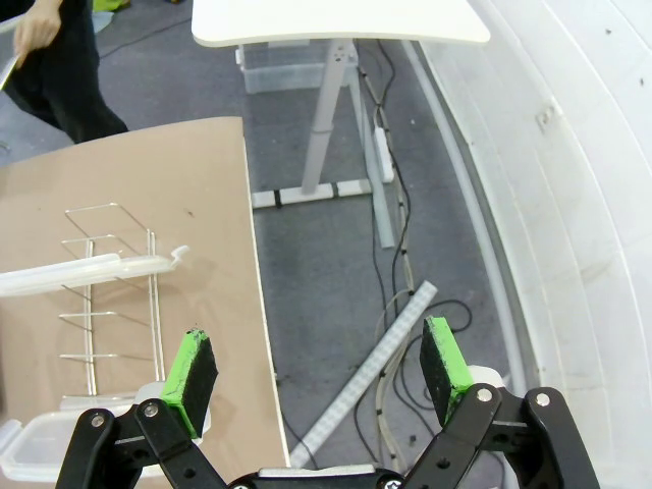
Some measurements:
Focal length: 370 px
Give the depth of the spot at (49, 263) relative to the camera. ~0.383 m.
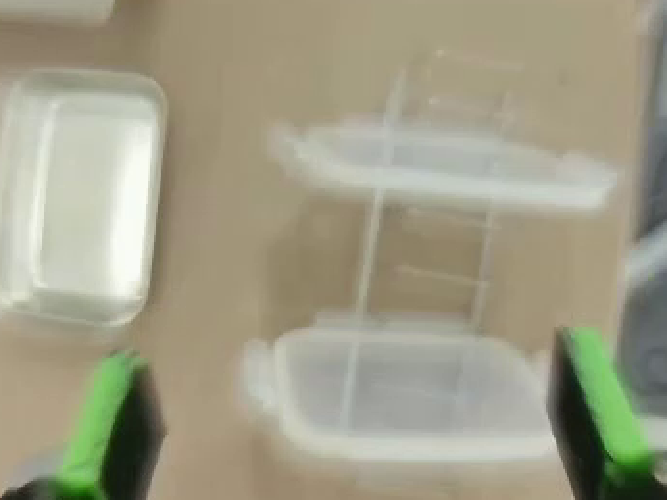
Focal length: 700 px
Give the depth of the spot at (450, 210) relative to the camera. ~0.536 m.
